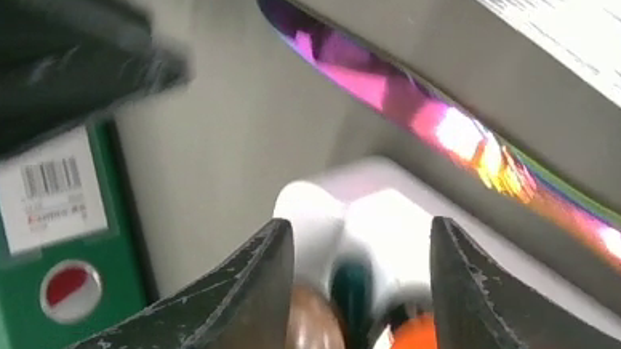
[INFO] end effector lateral offset to the utensil located at <314, 348>: left 18 mm
[INFO] the utensil located at <314, 348> forward distance from tips along the tool axis: 6 mm
